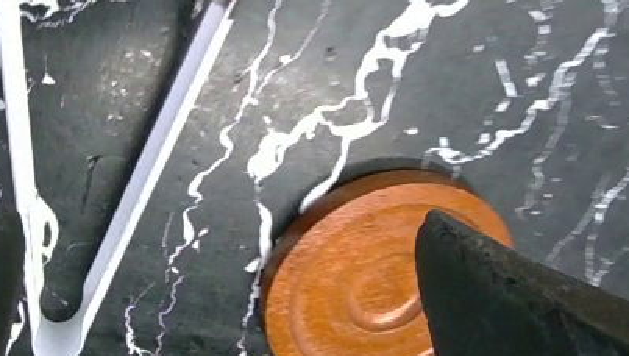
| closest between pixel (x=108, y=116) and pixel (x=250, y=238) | pixel (x=108, y=116) |
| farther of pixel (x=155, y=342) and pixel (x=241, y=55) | pixel (x=155, y=342) |
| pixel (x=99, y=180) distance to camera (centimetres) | 24.1 |
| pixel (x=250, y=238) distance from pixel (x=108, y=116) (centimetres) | 7.7 |
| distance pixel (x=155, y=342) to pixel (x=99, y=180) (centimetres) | 8.1 |
